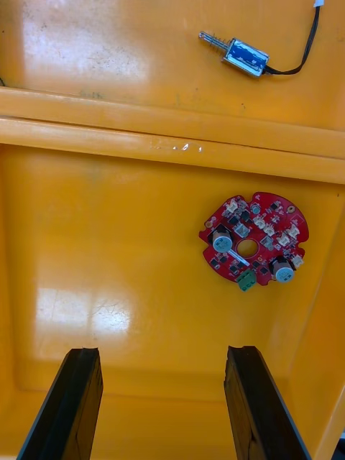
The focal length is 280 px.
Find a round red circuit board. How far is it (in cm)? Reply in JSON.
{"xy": [256, 240], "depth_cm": 24.6}
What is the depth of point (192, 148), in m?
0.170
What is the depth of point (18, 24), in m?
0.201
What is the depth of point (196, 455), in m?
0.279
